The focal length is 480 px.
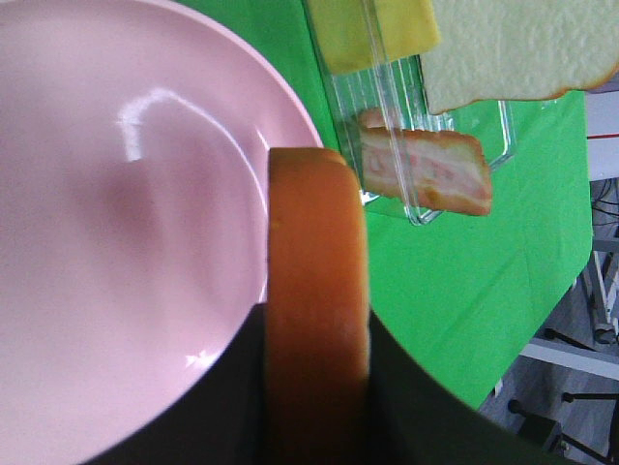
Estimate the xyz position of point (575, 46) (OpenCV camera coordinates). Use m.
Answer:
(0.153, -0.094, 0.275)

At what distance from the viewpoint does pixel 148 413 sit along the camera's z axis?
0.676 ft

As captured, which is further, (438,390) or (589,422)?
(589,422)

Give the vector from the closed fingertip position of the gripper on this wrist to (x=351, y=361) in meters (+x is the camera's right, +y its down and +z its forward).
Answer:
(0.007, -0.007, -0.041)

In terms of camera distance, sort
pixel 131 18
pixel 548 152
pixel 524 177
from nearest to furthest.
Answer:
pixel 131 18 < pixel 524 177 < pixel 548 152

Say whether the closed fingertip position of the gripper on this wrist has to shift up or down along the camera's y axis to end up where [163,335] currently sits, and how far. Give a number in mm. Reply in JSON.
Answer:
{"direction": "down", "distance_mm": 23}

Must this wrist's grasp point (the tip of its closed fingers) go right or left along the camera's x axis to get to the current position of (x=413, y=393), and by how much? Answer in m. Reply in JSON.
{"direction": "right", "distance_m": 0.017}

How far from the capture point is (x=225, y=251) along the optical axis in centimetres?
22.8

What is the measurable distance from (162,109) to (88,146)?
0.112 ft

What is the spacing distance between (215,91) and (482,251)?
303 millimetres

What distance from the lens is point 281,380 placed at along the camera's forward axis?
8.0cm

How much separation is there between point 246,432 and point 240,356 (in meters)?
0.02

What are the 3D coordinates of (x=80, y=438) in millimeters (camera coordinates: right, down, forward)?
(-87, 87, 185)

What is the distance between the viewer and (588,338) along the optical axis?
2.97 metres

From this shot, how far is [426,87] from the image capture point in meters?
0.35

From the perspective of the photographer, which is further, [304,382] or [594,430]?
[594,430]

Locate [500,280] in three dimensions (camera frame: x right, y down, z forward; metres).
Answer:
(0.184, 0.066, 0.458)

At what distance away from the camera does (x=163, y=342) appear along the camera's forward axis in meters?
0.21

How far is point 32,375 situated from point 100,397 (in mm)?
28

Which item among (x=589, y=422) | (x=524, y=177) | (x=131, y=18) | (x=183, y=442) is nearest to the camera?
(x=183, y=442)

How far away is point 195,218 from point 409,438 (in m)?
0.17

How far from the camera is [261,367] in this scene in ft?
0.29

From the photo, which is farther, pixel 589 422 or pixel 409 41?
pixel 589 422

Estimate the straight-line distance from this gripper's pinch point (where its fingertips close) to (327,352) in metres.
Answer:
0.04

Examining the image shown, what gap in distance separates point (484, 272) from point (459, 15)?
22.7cm

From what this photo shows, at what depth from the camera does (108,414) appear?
7.62 inches

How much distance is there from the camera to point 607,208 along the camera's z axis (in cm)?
281.9
